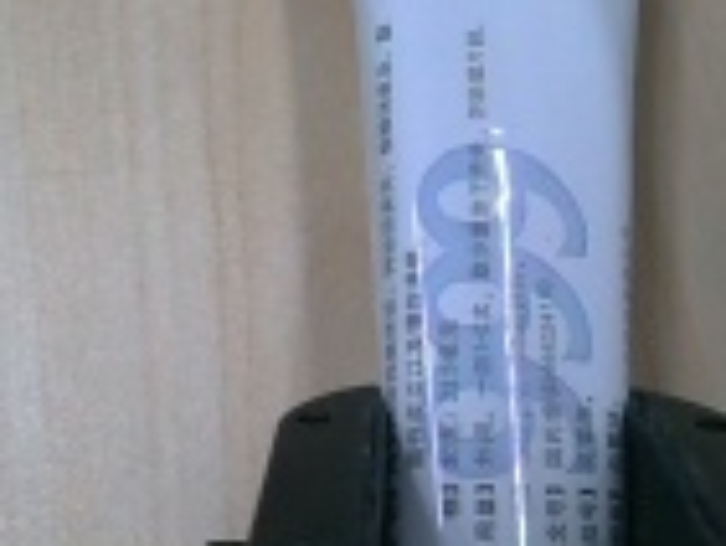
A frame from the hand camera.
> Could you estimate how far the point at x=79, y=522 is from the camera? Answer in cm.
About 12.1 cm
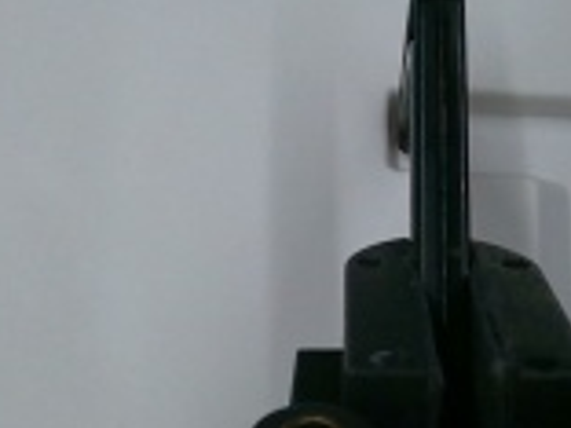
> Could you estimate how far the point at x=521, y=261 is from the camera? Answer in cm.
About 10.2 cm
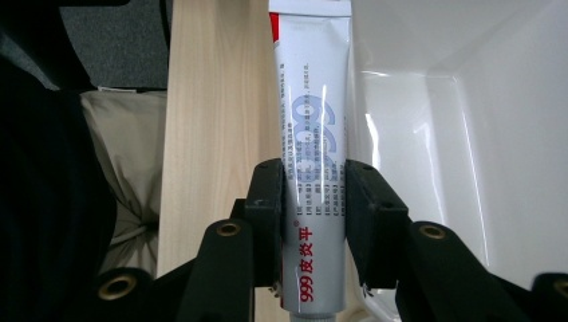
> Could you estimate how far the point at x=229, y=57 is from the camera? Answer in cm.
About 32.5 cm
